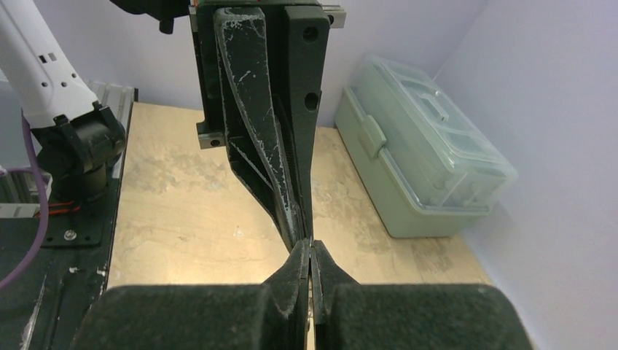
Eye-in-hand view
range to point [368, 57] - 77.4 cm
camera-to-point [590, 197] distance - 56.0 cm
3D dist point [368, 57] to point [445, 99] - 21.1 cm
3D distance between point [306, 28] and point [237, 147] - 7.8 cm
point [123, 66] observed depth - 63.8 cm
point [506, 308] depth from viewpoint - 3.3 cm
